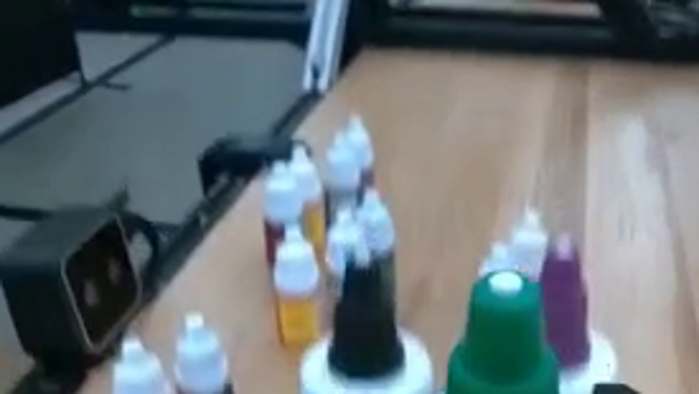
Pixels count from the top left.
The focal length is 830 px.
- How far off is the surface at x=11, y=161 from whoever took this picture? No need to be exact.
- I'd say 2600 millimetres.
- Does the surface at x=474, y=163 or the surface at x=407, y=232 sit farther from the camera?
- The surface at x=474, y=163 lies farther out.
- What's the z-distance of the surface at x=603, y=92 from the camera? No need to be exact.
- It's roughly 587 millimetres from the lens.
- I'd like the distance from the camera to the surface at x=532, y=115. No need to be exact.
- Looks like 550 millimetres.
- How far is the surface at x=97, y=293 from me, looking through this camera? No need to be exact.
- It's 318 millimetres away.
- Find the distance between the surface at x=603, y=92 and the surface at x=11, y=161. No need to be exact.
- Around 2345 millimetres.
- For the log: distance between the surface at x=108, y=212 and the surface at x=407, y=232? No need to be exact.
- Around 148 millimetres.
- How far into the scene is the surface at x=108, y=212, counting from the camera? No need to be exact.
- Roughly 330 millimetres.
